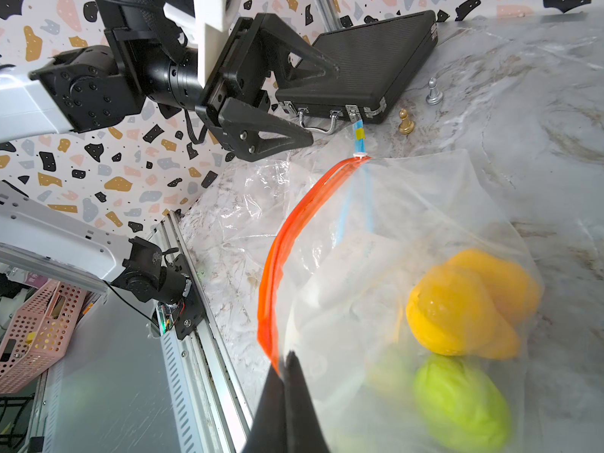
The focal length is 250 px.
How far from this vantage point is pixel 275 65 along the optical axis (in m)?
0.25

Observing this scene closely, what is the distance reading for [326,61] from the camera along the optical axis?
23.4cm

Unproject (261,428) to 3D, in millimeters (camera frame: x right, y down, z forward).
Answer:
(-10, 47, 63)

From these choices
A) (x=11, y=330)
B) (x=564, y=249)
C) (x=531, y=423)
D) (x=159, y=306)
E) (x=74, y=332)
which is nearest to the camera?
(x=531, y=423)

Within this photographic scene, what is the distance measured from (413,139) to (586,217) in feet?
0.75

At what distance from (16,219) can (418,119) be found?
614 mm

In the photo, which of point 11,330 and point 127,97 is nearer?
point 127,97

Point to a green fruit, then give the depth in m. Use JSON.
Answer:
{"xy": [458, 400], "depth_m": 0.206}

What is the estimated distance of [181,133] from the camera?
2.267 feet

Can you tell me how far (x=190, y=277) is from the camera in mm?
543

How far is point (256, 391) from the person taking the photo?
36.1 cm

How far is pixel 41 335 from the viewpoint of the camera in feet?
2.12

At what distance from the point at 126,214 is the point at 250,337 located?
55.4 centimetres

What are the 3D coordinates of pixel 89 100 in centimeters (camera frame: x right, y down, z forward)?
(-22.7, -12.5, 25.4)

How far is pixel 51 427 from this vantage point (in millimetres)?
553

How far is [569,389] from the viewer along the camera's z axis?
0.760ft

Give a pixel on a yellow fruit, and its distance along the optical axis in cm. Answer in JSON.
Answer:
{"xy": [465, 306], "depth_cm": 21.4}

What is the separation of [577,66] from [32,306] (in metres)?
1.47

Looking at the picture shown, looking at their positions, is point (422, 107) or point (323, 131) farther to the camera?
point (323, 131)
